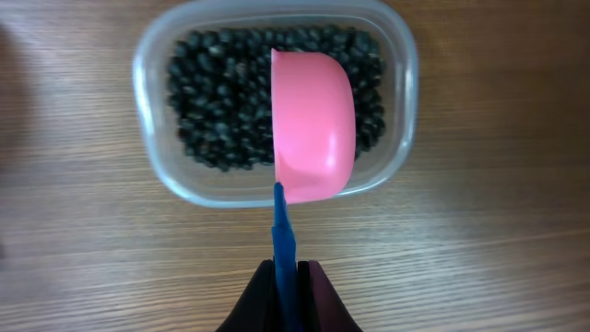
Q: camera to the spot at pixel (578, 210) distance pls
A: It's about 12.4 in away.
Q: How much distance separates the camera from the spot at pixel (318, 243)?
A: The spot at pixel (318, 243) sits about 11.3 in away.
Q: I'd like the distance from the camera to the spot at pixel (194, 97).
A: About 7.4 in.
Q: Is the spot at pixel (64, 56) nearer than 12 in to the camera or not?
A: Yes
